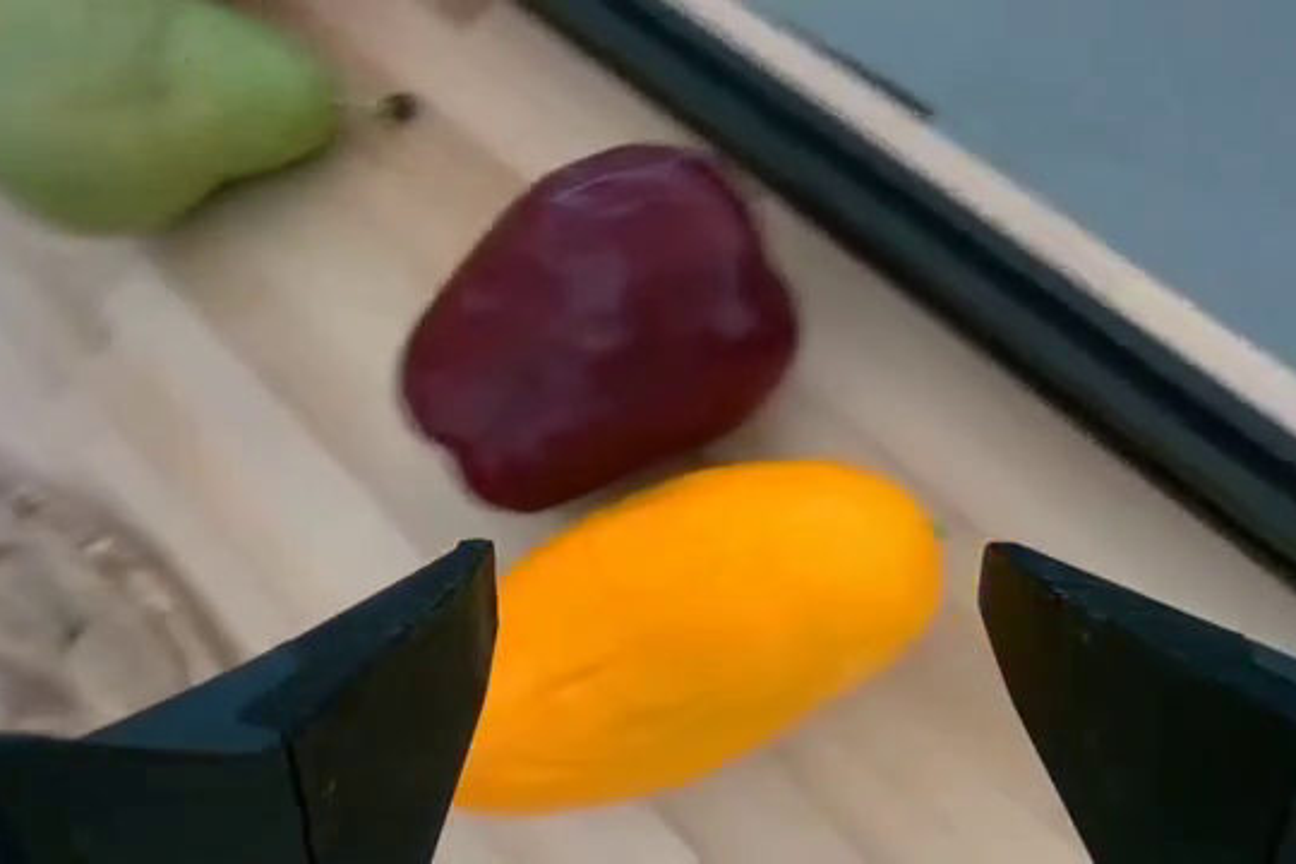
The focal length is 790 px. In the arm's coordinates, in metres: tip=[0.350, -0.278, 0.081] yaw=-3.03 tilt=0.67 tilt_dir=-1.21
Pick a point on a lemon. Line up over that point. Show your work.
Lemon: at (697, 627)
Spot straight below the gripper: (771, 586)
Gap right in the picture ≈ -0.013 m
Gap up in the picture ≈ -0.007 m
Picture right, in the arm's axes = (cos(yaw), sin(yaw)) = (cos(-3.03), sin(-3.03)) = (-0.994, -0.111)
Picture up, in the arm's axes = (-sin(yaw), cos(yaw)) = (0.111, -0.994)
Move = gap right · picture right + gap up · picture up = -0.013 · (-0.994, -0.111) + (-0.007) · (0.111, -0.994) = (0.012, 0.008) m
New position = tip + move = (0.350, -0.278) + (0.012, 0.008) = (0.362, -0.270) m
Distance to move = √(0.012² + 0.008²) = 0.014 m
Lined up before the move (within 0.02 m)? 0.014 < 0.02, so yes
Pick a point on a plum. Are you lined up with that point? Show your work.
Plum: at (601, 325)
Spot straight below the gripper: (771, 586)
Gap right in the picture ≈ -0.029 m
Gap up in the picture ≈ 0.047 m
Picture right, in the arm's axes = (cos(yaw), sin(yaw)) = (cos(-3.03), sin(-3.03)) = (-0.994, -0.111)
Picture up, in the arm's axes = (-sin(yaw), cos(yaw)) = (0.111, -0.994)
Move = gap right · picture right + gap up · picture up = -0.029 · (-0.994, -0.111) + 0.047 · (0.111, -0.994) = (0.034, -0.043) m
New position = tip + move = (0.350, -0.278) + (0.034, -0.043) = (0.384, -0.321) m
Distance to move = √(0.034² + (-0.043)²) = 0.055 m
Lined up (within 0.02 m)? 0.055 ≥ 0.02, so no
